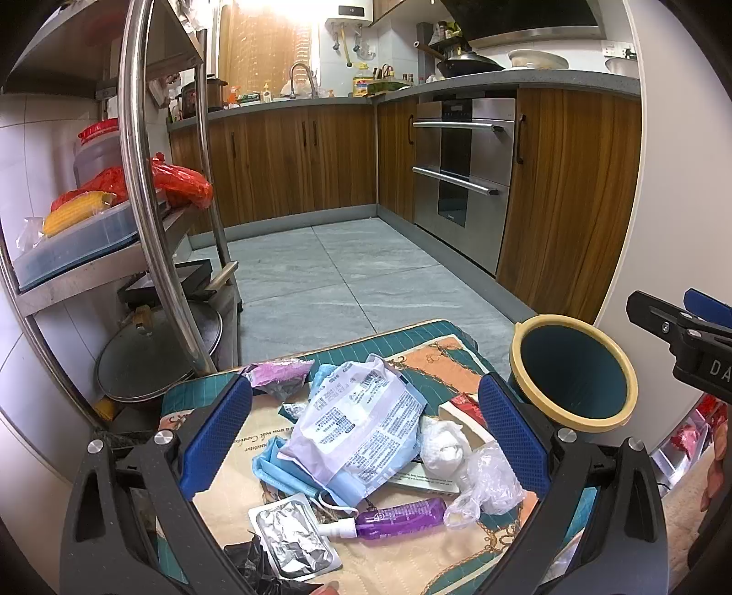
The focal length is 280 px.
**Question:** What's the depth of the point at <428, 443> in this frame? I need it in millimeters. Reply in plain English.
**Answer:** The estimated depth of the point at <428, 443> from the camera is 256 mm.

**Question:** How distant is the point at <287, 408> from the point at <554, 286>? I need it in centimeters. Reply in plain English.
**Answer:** Measured point to point, the point at <554, 286> and the point at <287, 408> are 72.3 cm apart.

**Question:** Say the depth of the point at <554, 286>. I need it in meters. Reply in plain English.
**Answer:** The camera is separated from the point at <554, 286> by 0.646 m.

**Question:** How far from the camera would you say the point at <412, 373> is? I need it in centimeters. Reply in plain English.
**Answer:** In this image, the depth of the point at <412, 373> is roughly 40.4 cm.

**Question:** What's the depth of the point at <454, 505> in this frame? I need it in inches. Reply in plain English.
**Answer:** Measured from the camera, the point at <454, 505> is 7.7 in away.

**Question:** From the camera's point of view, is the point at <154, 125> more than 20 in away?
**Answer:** yes

